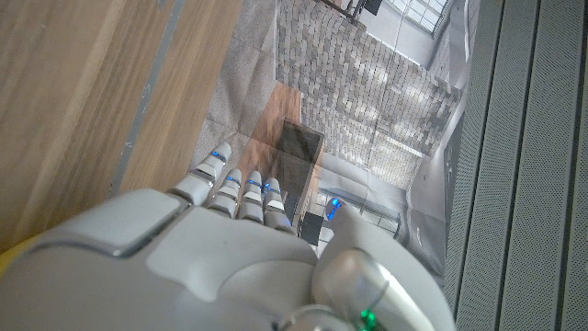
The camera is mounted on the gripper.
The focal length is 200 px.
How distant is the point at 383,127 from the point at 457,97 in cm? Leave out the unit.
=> 35
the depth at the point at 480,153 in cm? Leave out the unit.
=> 132
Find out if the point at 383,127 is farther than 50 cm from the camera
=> yes
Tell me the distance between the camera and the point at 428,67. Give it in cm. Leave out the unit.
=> 71
